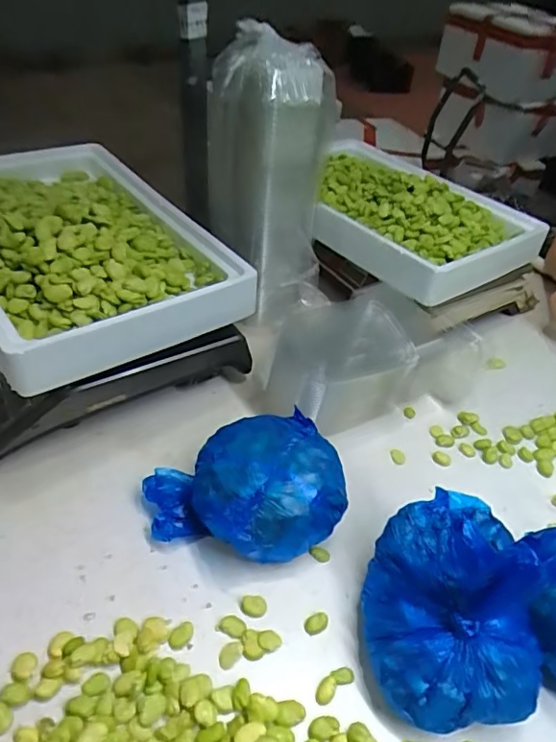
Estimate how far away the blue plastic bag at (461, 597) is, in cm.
47.5
